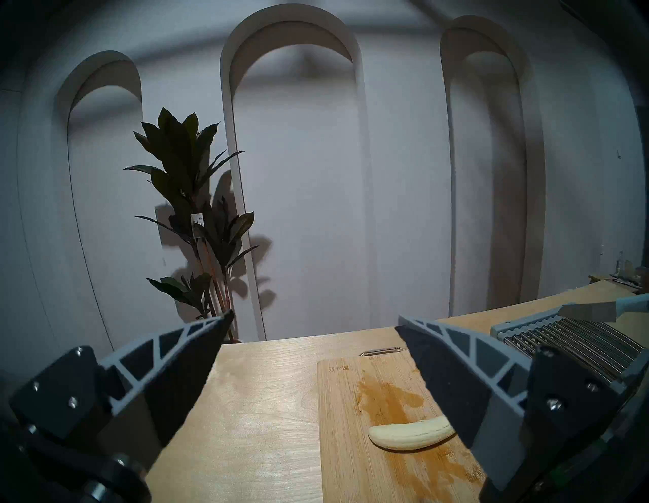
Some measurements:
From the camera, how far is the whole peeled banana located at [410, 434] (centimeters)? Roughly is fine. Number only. 26
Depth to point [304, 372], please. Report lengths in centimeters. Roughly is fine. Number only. 45
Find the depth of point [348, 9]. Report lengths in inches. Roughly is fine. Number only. 47
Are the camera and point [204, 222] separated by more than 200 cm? No
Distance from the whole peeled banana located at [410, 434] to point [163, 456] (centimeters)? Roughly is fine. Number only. 33
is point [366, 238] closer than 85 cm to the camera No
